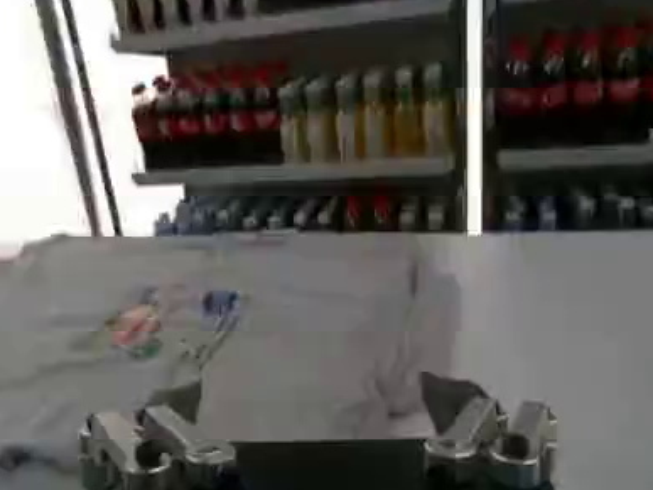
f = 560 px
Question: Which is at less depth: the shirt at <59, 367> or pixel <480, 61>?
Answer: the shirt at <59, 367>

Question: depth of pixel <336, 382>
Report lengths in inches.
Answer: 15.7 in

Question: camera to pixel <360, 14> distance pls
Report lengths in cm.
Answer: 131.4 cm

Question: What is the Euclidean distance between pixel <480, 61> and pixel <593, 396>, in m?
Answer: 0.934 m

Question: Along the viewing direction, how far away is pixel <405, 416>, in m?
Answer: 0.358 m

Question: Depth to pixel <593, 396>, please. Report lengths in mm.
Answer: 360 mm

